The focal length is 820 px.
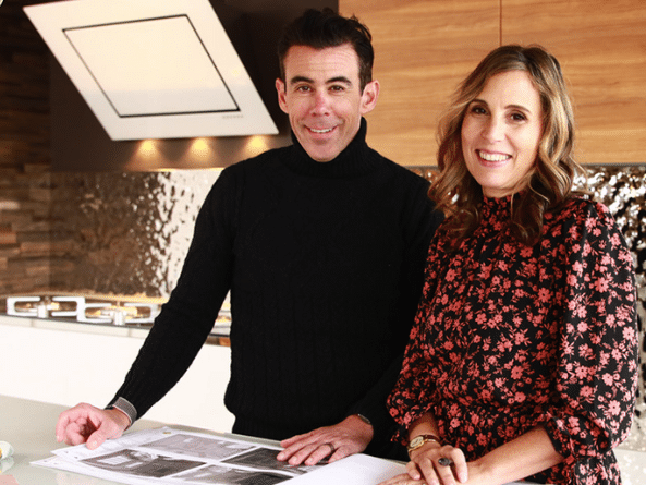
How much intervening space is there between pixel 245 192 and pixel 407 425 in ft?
2.03

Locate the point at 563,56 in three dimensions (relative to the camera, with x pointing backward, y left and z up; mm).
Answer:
(-2426, -710, 550)

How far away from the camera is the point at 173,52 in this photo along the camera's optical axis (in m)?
3.03

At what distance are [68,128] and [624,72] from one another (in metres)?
2.43

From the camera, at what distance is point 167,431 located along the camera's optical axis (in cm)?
136

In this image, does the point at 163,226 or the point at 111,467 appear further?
the point at 163,226

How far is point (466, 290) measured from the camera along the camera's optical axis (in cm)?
123

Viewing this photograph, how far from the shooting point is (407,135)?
267 cm

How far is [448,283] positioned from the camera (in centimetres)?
126

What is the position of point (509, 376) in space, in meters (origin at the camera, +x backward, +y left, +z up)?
(-1.13, -0.26, -0.18)

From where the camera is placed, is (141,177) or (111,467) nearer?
(111,467)

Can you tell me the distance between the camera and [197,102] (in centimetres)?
315

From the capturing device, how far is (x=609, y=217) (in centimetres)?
115

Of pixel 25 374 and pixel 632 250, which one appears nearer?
pixel 632 250

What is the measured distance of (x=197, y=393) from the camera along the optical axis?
108 inches

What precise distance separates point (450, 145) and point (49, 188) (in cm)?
300

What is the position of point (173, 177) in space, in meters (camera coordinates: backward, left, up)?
(-3.47, 0.64, 0.28)

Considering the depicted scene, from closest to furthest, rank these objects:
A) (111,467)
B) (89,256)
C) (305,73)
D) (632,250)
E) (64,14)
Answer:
(111,467) → (305,73) → (632,250) → (64,14) → (89,256)

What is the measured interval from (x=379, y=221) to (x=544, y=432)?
0.60 m

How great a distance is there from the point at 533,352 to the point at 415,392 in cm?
22

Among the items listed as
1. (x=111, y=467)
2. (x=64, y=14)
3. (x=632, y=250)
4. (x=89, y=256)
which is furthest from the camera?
(x=89, y=256)

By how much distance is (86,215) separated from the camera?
12.3 feet

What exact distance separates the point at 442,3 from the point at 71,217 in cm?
209
